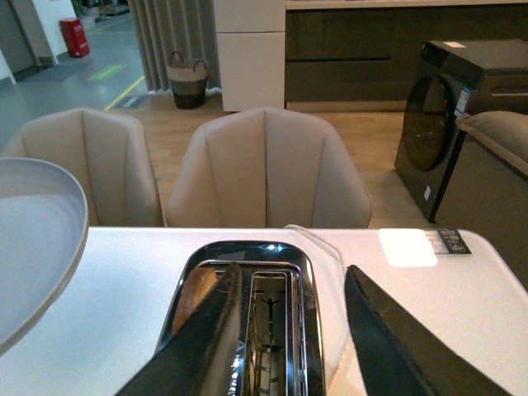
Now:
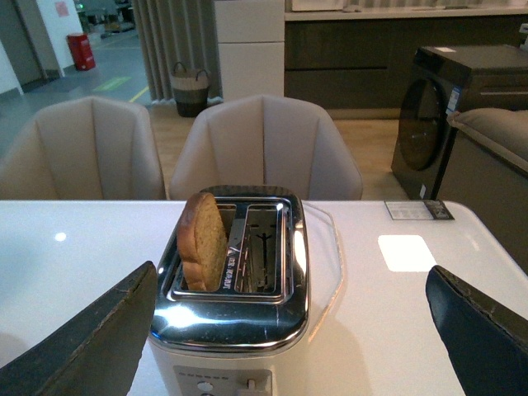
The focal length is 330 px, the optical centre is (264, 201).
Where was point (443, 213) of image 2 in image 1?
[459, 245]
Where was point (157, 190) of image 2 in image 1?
[153, 211]
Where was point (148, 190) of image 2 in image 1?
[143, 212]
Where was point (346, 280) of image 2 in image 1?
hidden
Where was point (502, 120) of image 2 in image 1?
[515, 127]
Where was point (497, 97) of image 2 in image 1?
[509, 99]
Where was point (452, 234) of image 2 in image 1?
[470, 272]
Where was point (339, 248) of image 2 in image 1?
hidden
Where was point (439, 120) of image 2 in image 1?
[446, 120]
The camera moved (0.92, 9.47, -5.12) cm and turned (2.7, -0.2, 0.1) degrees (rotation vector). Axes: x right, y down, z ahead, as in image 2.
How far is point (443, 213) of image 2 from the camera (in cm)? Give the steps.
Match in image 1: (459, 245)
Lens distortion: small
Corrected for the turn = (459, 245) rotated by (-2.7, 0.2, -0.1) degrees = (462, 261)
Shift in y = 261 - 213 = 48 px
Pixels from centre = 261 - 201 = 60 px
Depth = (focal length · move down - pixels from centre · move ahead) / shift = (330 · 9.47 - 60 · (-5.12)) / 48 = (3125.1 - (-307.2)) / 48 = 3432.3 / 48 = 71.5 cm
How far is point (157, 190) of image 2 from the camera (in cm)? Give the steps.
Match in image 1: (153, 211)
Lens distortion: small
Corrected for the turn = (153, 211) rotated by (-2.7, 0.2, -0.1) degrees = (154, 227)
Shift in y = 227 - 190 = 37 px
Pixels from centre = 227 - 201 = 26 px
Depth = (focal length · move down - pixels from centre · move ahead) / shift = (330 · 9.47 - 26 · (-5.12)) / 37 = (3125.1 - (-133.12)) / 37 = 3258.22 / 37 = 88.1 cm
